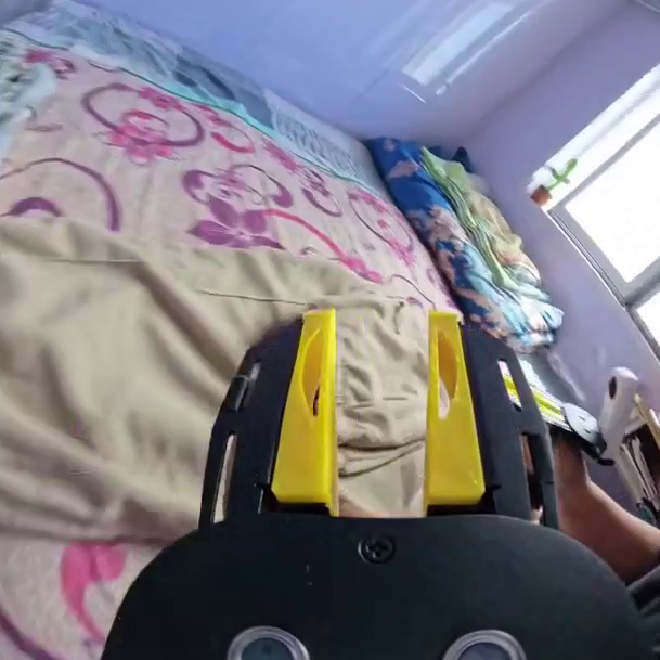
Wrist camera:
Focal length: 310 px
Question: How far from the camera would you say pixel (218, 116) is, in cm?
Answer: 63.9 centimetres.

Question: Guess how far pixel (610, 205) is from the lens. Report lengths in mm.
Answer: 1084 millimetres.

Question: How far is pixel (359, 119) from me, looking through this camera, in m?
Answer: 1.393 metres.

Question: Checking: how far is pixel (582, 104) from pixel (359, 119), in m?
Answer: 1.362 metres.

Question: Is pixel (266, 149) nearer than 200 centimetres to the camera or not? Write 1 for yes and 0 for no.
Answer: 1

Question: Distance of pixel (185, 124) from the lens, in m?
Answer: 0.533 metres.

